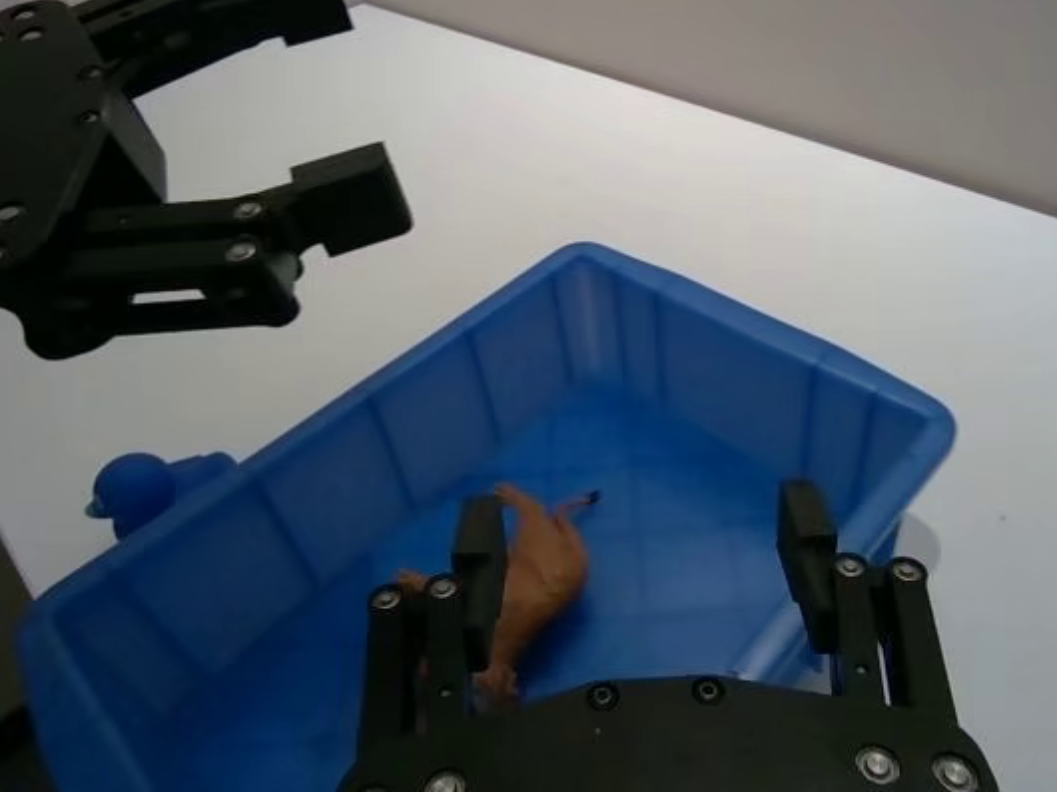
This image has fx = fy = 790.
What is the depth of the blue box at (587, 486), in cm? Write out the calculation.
True span ≈ 28.8 cm
Endpoints: (29, 618), (939, 403)
Span in the image = √((939 − 29)² + (618 − 403)²) = 935 px
Depth = focal length × true span ÷ span in the image = 790 × 28.8 ÷ 935 = 24.3 cm
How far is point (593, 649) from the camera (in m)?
0.277
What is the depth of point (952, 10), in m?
0.443
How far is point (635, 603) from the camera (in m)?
0.289
